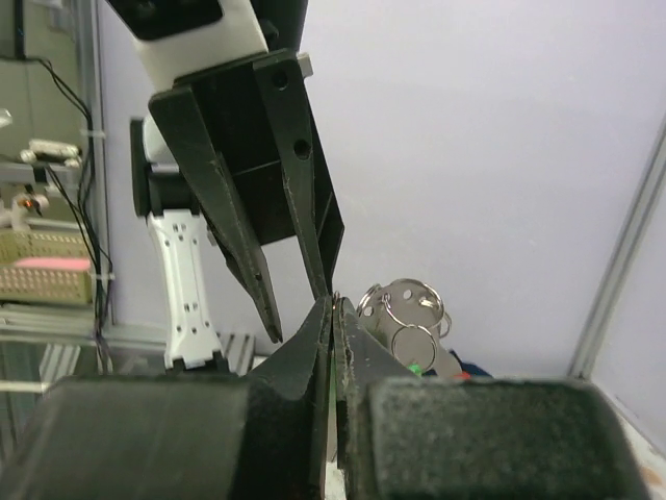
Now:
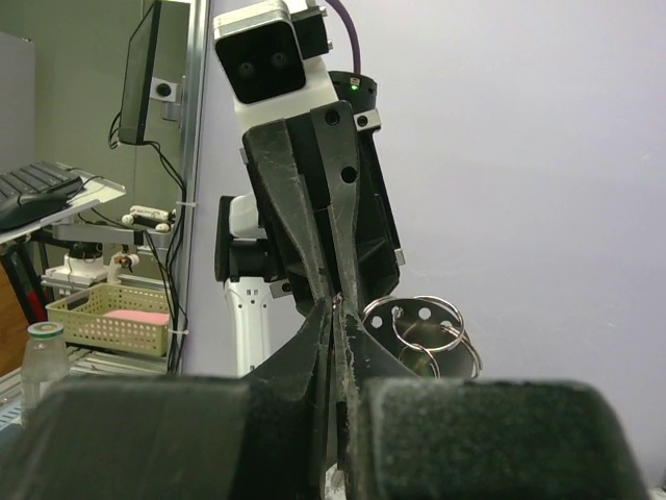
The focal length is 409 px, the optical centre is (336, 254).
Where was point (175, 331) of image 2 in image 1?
[99, 277]
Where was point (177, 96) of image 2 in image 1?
[64, 1]
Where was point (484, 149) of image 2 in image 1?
[417, 69]
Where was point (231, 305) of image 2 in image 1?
[157, 243]
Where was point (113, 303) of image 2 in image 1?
[23, 251]
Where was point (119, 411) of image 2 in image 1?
on the gripper
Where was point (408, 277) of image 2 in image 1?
[343, 206]
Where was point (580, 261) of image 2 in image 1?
[506, 184]
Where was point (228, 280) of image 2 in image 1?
[150, 215]
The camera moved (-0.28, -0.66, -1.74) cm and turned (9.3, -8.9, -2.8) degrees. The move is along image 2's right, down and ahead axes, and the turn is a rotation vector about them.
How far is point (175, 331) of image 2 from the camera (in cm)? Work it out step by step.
In image 1: (99, 277)
Lens distortion: small
With the camera's turn undone = (99, 277) rotated by (-9.3, 8.9, 2.8) degrees = (172, 331)
Parallax in x = 172 - 175 = -3 px, too small to triangulate
Depth ~ 82.5 cm
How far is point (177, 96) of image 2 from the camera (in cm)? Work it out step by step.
In image 1: (64, 1)
Lens distortion: small
With the camera's turn undone = (64, 1) rotated by (-9.3, 8.9, 2.8) degrees = (173, 91)
Parallax in y = 91 - 96 = -5 px, too small to triangulate
Depth ~ 74.4 cm
